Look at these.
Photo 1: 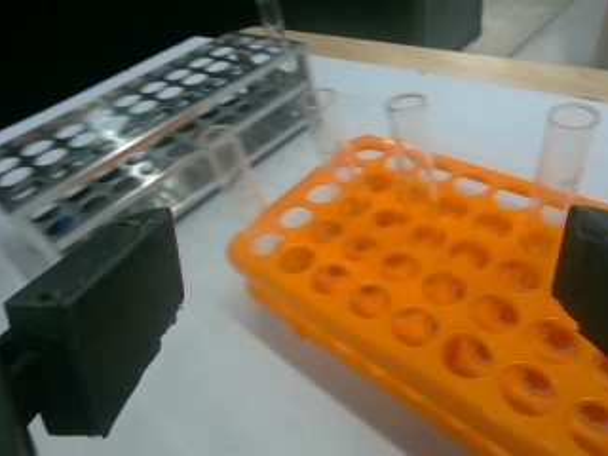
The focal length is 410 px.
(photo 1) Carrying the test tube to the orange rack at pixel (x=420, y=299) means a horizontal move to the right in the frame.
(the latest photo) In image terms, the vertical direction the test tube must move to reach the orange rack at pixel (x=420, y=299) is down.
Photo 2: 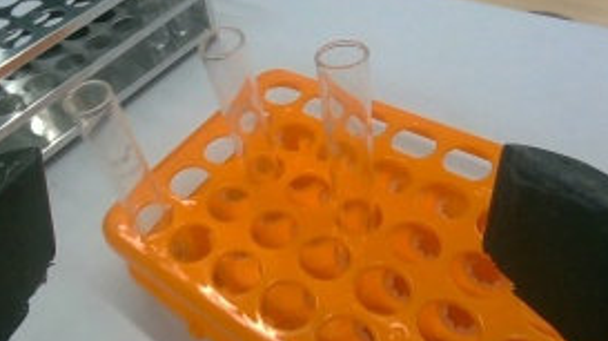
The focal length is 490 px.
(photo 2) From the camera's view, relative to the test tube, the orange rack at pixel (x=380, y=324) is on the right.
